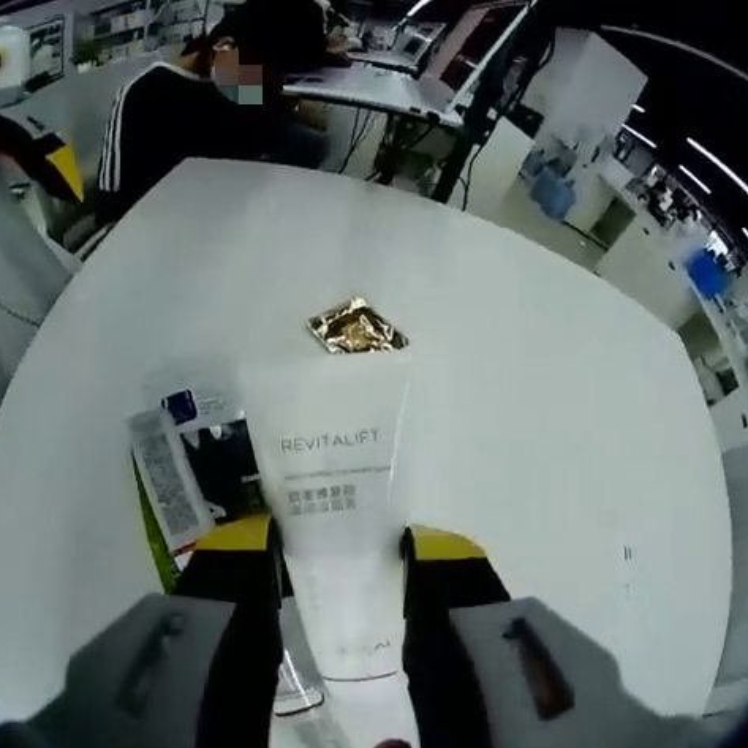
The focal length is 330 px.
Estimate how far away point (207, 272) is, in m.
0.272
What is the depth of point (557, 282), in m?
0.411
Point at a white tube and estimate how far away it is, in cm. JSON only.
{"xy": [326, 459], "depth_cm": 10.6}
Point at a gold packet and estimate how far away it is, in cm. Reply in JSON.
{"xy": [356, 326], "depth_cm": 27.1}
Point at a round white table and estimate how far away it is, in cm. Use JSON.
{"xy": [554, 413], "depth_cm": 27.6}
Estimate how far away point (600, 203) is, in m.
2.206
